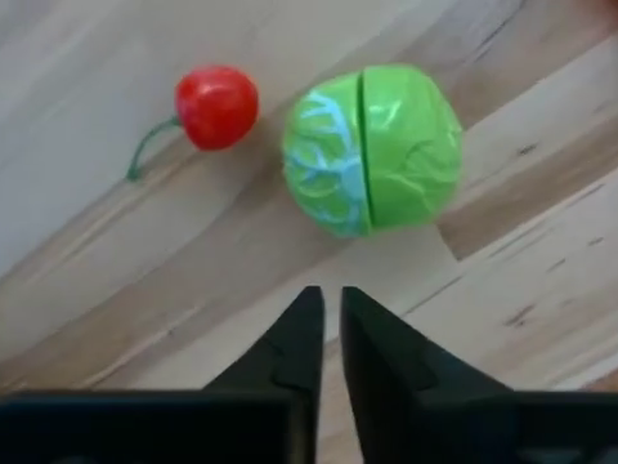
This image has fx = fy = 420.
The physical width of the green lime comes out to 5.0 centimetres.
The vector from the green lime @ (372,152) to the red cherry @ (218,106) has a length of 4.8 centimetres.
